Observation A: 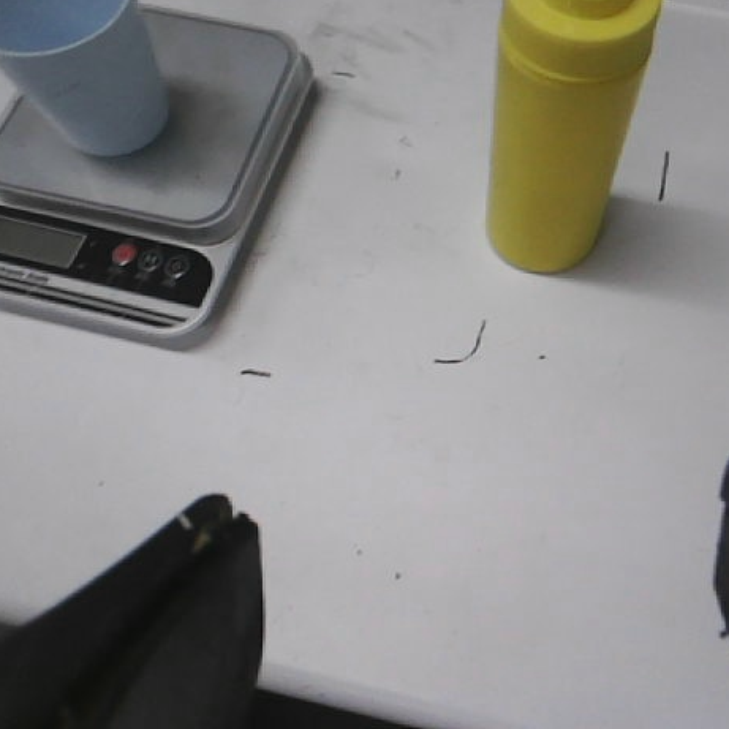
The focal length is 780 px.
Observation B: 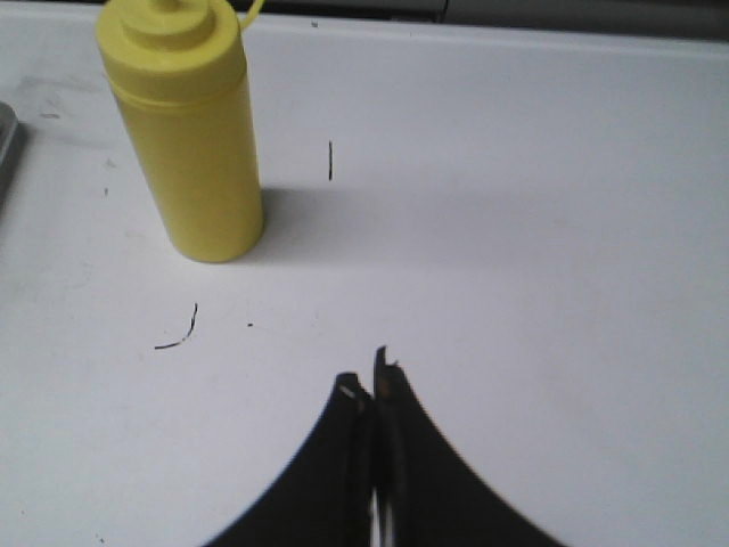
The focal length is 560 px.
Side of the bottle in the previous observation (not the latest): right.
